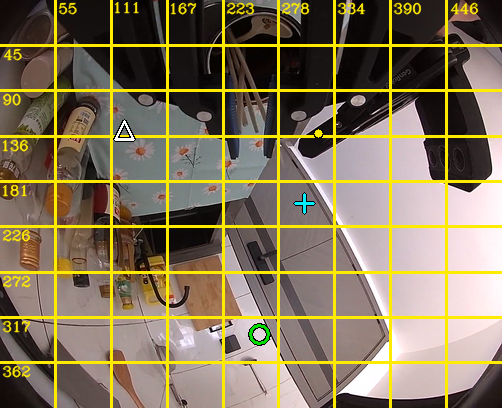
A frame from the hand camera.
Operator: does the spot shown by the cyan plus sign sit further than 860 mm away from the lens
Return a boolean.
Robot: true
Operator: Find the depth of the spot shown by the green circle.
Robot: approximately 851 mm
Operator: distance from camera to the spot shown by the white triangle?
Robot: approximately 287 mm
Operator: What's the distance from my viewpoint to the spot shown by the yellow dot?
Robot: approximately 137 mm
